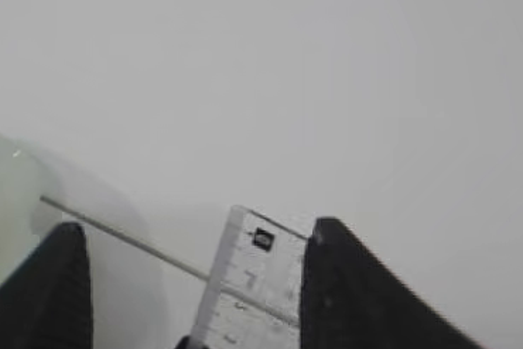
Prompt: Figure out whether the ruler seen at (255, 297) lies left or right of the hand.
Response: Right, I think.

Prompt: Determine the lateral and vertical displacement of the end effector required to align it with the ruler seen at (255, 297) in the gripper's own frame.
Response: Shift 1.6 centimetres to the right and 4.4 centimetres down.

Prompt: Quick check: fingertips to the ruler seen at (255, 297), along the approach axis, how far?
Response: 3.6 centimetres along the approach axis.

